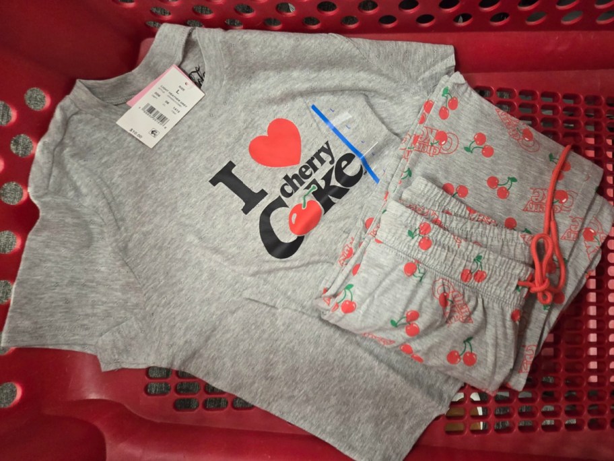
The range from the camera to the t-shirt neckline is 654 mm.
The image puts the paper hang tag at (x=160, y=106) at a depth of 654 mm.
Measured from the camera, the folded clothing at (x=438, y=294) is 601 mm away.
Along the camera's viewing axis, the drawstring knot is 613 mm out.
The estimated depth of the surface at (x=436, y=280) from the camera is 605 mm.
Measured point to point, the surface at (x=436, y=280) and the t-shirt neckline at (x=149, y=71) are 404 mm apart.
